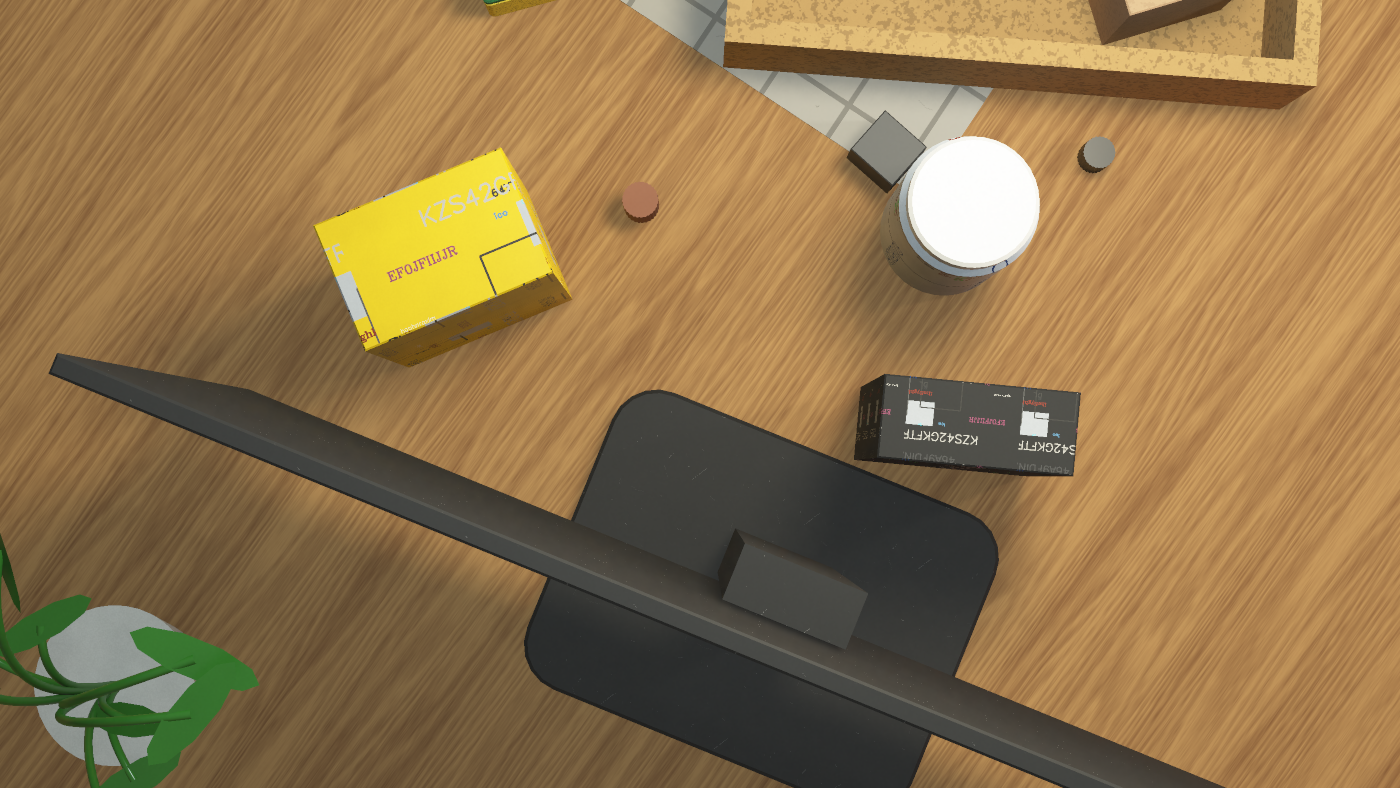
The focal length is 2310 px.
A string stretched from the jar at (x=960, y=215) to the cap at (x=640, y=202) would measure 20 cm.
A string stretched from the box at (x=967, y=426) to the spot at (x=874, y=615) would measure 18 cm.
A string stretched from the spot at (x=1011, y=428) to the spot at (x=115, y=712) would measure 44 cm.
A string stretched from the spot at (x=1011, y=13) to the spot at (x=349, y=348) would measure 40 cm.
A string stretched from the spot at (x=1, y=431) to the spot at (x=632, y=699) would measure 37 cm.
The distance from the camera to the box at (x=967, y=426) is 107 cm.
